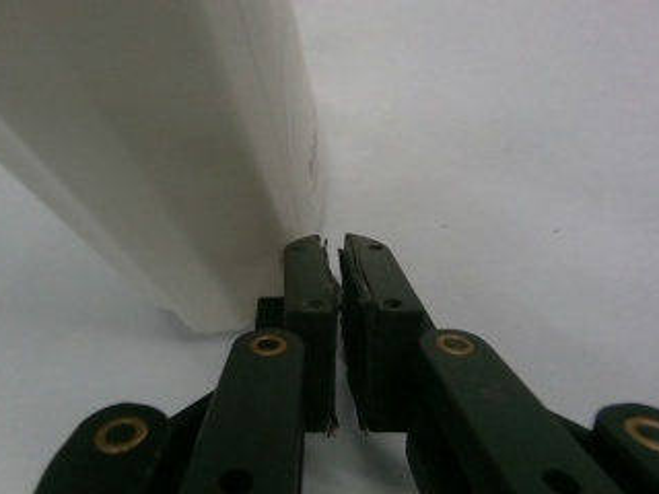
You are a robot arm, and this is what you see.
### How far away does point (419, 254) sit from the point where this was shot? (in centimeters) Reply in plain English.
Point (419, 254) appears at a camera distance of 12.0 cm.

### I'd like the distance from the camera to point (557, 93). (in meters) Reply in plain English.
The camera is separated from point (557, 93) by 0.140 m.

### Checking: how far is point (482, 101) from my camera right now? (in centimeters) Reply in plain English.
Seen from the camera, point (482, 101) lies at a depth of 14.2 cm.

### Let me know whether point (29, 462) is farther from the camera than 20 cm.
nope

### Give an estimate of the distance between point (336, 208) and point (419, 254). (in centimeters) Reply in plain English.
The segment joining point (336, 208) and point (419, 254) has a length of 2.7 cm.

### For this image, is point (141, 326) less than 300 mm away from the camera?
yep

